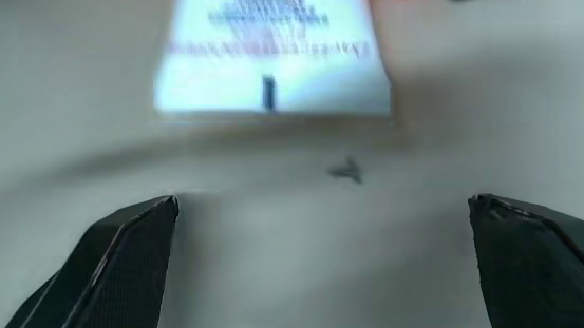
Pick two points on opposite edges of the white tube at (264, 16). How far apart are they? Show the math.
Physical span ~ 5.7 cm
Endpoints: (174, 16), (371, 17)
Apparent span = sqrt((371 - 174)**2 + (17 - 16)**2) = 197 px
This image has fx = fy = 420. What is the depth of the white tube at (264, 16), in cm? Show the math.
Depth = focal length * physical span / apparent span = 420 * 5.7 / 197 = 12.2 cm
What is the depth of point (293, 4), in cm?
11.8
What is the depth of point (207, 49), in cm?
11.2
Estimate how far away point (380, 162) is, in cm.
11.0
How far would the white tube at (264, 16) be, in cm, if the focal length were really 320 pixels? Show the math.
Depth = focal length * physical span / apparent span = 320 * 5.7 / 197 = 9.3 cm
